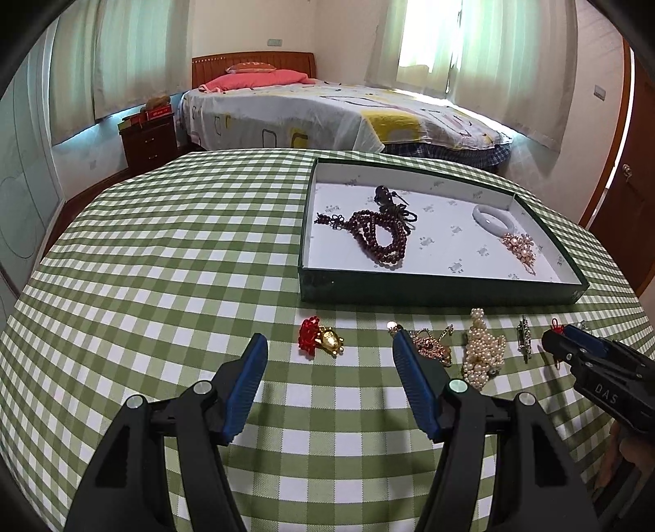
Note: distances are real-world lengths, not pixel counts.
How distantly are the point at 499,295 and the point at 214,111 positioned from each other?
146.2cm

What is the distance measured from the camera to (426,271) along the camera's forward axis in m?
0.216

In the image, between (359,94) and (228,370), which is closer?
(228,370)

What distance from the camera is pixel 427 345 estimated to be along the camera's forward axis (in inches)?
6.13

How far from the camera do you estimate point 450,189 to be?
1.073 feet

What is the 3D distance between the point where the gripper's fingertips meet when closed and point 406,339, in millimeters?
43

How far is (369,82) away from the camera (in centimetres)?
174.3

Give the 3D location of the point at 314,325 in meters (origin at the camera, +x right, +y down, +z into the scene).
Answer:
(-0.010, 0.033, 0.161)

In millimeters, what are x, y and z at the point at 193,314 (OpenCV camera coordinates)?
(-103, 30, 168)

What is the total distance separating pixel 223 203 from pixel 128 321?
7.18 inches

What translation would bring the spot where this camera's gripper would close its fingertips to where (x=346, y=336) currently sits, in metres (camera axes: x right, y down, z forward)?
(0.011, 0.007, 0.036)

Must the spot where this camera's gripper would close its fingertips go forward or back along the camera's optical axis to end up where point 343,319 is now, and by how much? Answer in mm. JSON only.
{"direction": "forward", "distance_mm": 46}

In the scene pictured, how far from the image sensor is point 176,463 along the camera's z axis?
0.301 ft

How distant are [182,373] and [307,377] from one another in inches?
3.28

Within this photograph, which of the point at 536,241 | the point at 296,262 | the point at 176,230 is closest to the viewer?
the point at 296,262

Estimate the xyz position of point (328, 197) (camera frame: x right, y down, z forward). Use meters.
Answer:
(-0.003, -0.094, 0.295)

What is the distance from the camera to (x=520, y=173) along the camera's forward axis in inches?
49.86

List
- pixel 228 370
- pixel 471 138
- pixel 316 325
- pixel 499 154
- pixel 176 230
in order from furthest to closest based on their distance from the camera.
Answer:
1. pixel 499 154
2. pixel 471 138
3. pixel 176 230
4. pixel 316 325
5. pixel 228 370

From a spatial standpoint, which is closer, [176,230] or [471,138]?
[176,230]

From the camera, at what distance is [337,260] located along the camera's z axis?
8.53 inches

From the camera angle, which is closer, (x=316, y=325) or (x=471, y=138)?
(x=316, y=325)

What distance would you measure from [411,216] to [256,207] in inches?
7.19

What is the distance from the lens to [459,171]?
1.595ft

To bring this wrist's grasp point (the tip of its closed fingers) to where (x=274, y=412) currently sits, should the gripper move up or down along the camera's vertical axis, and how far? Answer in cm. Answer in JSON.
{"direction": "down", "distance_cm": 4.5}

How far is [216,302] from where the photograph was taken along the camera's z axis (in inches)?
6.98

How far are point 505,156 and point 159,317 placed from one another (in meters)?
1.785

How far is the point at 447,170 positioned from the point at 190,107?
183.5 cm
